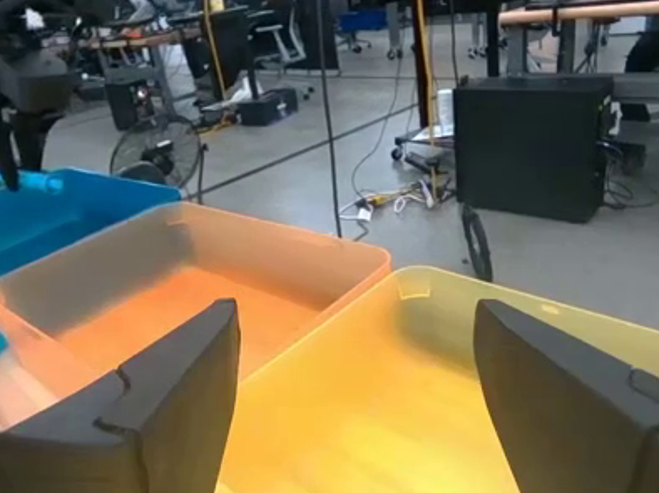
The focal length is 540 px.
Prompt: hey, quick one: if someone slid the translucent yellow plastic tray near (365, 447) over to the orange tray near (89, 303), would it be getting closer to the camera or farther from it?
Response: farther

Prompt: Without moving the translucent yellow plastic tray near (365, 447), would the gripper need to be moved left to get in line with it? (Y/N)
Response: N

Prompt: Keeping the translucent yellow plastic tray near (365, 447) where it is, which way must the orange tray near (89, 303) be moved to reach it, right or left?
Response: right

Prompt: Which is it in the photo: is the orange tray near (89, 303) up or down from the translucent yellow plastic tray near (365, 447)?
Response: up

